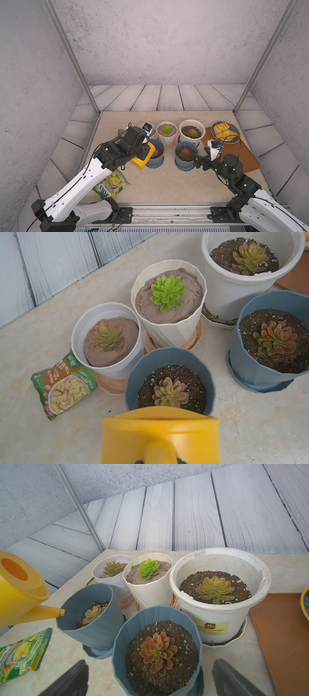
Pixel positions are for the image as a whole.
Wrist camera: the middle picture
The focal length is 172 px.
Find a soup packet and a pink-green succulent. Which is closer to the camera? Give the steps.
Soup packet: at (63, 384), depth ~ 41.1 cm
Pink-green succulent: at (169, 392), depth ~ 29.1 cm
Comparison: 29.1 < 41.1
Closer to the camera: pink-green succulent
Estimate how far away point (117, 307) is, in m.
0.338
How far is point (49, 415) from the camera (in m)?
0.399
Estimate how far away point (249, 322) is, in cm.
30.7
